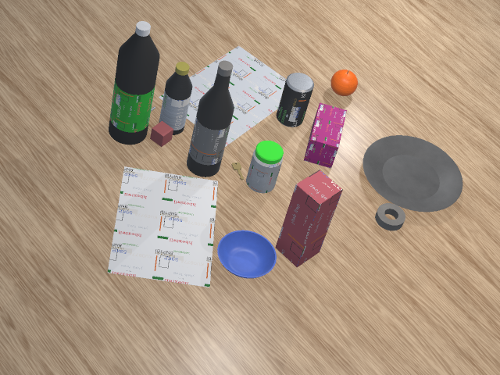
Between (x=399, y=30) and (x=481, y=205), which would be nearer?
(x=481, y=205)

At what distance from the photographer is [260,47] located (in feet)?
9.067

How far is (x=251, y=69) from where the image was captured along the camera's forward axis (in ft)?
8.863

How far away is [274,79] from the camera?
2.692 meters

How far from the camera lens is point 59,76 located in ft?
8.387

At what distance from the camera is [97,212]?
230.6cm

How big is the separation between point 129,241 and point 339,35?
3.006ft

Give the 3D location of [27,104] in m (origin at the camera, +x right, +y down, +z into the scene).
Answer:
(-0.505, -0.189, 2.478)

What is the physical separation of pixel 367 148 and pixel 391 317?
467mm

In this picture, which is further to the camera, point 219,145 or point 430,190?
point 430,190

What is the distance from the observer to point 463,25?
2.986 m

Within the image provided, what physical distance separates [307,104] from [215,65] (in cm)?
28.0

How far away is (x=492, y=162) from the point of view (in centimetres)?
263.8

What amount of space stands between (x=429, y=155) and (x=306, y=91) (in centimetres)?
34.3

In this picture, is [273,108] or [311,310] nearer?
[311,310]

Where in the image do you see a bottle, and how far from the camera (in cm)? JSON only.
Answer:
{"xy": [133, 87], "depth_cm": 232.2}

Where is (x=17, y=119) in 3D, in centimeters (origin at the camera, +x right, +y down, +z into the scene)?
(-52.0, -15.1, 244.0)

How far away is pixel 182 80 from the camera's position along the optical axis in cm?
239.3
